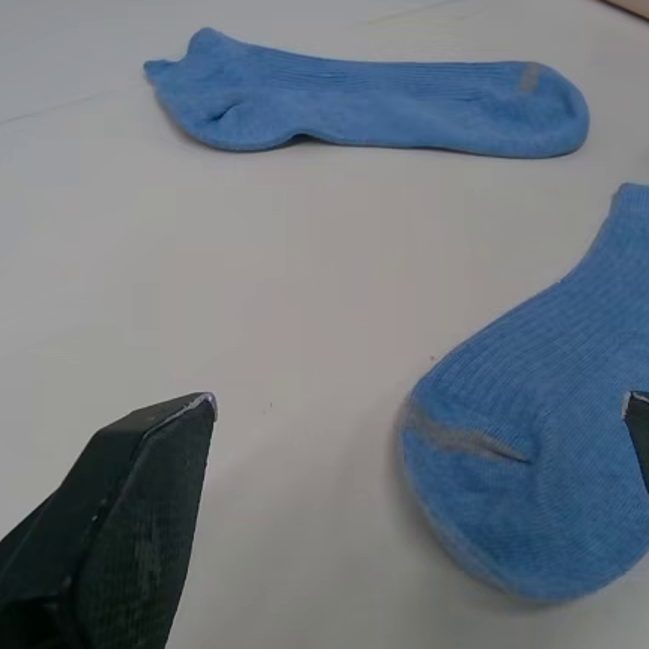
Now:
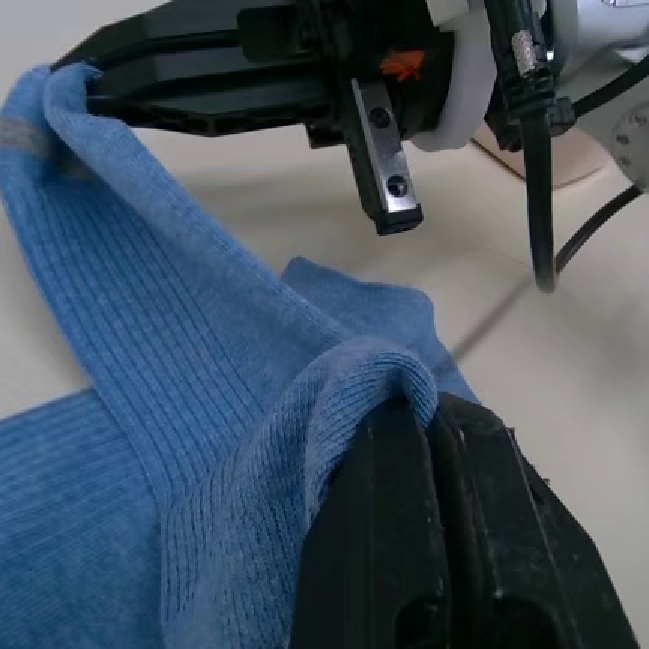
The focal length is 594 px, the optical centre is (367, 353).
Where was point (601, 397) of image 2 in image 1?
out of view
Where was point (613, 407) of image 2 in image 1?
out of view
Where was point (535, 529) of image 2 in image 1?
on the gripper
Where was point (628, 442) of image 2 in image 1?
out of view
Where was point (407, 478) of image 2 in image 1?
on the gripper
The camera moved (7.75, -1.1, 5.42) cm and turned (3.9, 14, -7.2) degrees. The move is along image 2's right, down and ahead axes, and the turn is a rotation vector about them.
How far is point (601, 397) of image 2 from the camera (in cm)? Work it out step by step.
In image 1: out of view, so can't triangulate
Depth by eye ≈ 28.1 cm
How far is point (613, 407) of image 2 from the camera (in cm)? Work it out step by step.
In image 1: out of view, so can't triangulate
Depth by eye ≈ 28.0 cm
